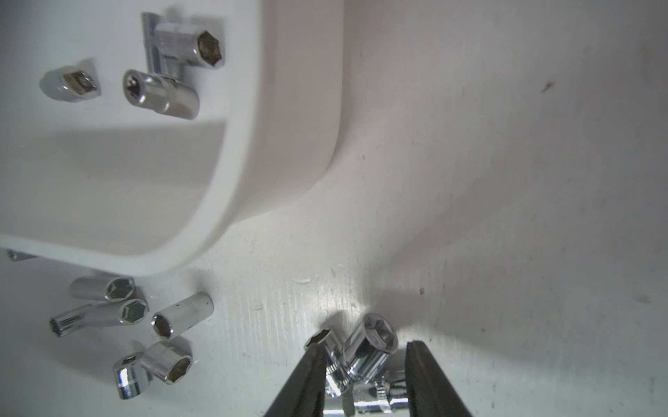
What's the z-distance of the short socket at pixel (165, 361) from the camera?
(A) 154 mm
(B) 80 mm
(A)
